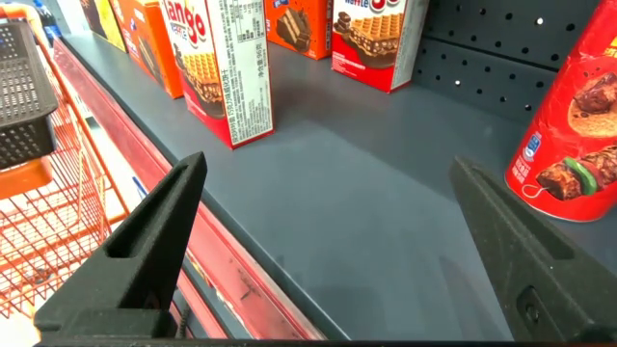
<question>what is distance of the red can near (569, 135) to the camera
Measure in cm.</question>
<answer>20.4</answer>
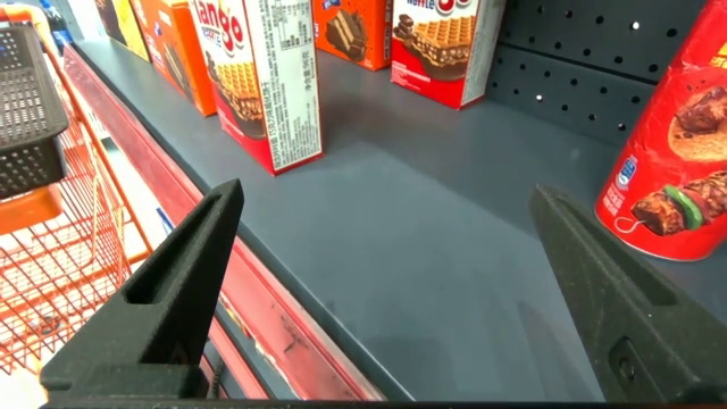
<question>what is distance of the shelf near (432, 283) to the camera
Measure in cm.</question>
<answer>21.2</answer>
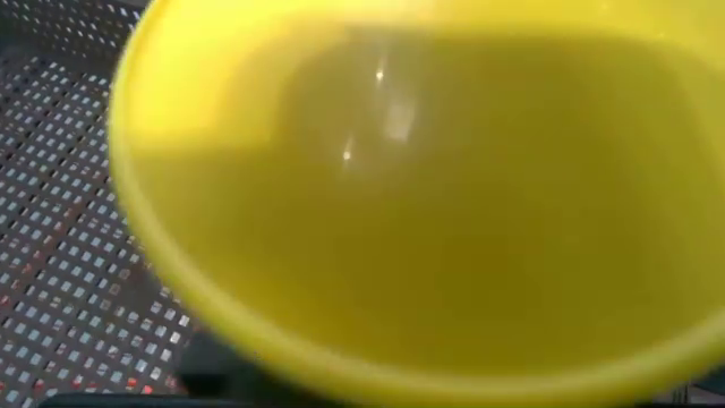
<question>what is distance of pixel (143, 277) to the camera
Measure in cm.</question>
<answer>25.6</answer>
